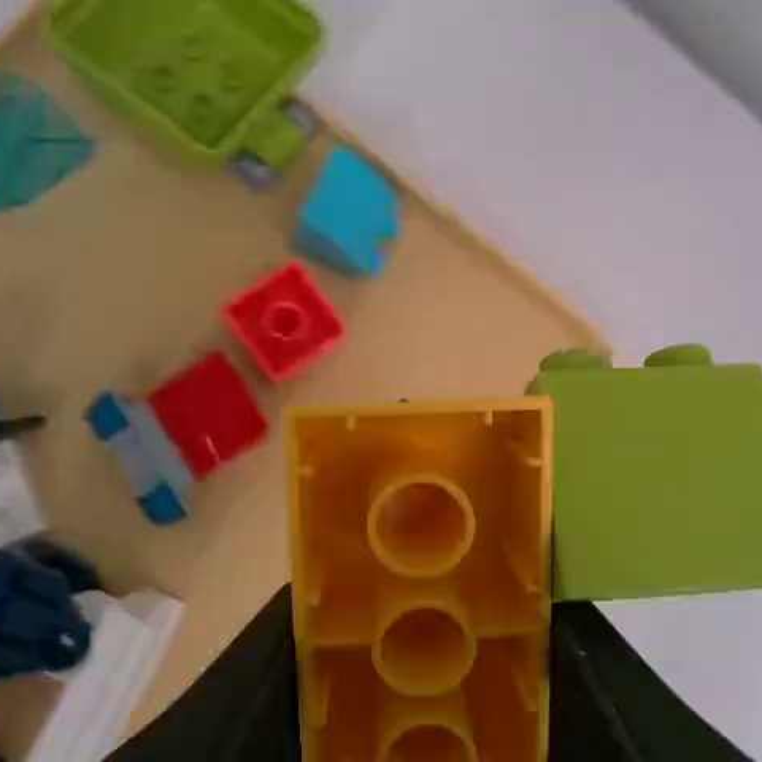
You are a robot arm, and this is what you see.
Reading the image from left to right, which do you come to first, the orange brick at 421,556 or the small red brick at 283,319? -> the small red brick
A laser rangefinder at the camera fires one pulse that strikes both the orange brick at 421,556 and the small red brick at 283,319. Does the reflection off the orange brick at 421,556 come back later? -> no
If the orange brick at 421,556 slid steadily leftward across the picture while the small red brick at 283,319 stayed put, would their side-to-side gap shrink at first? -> yes
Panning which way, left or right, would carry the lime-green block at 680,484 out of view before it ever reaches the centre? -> left
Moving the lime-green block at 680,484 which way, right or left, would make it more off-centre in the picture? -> right
